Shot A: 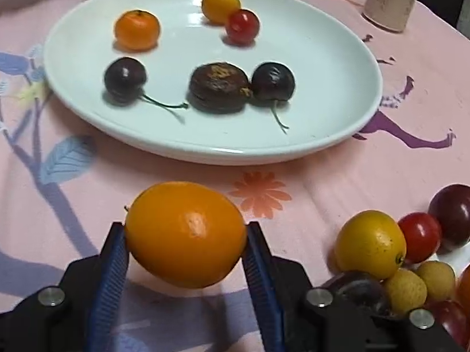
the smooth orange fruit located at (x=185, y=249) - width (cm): 3.9
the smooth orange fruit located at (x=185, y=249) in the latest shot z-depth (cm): 10.3
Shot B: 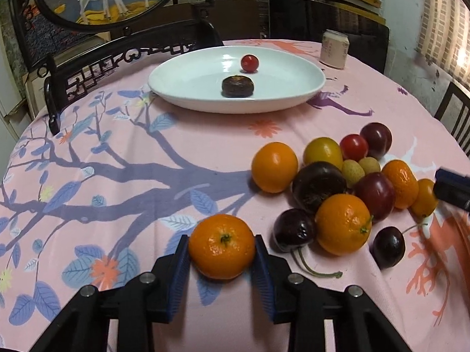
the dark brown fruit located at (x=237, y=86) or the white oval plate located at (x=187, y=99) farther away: dark brown fruit
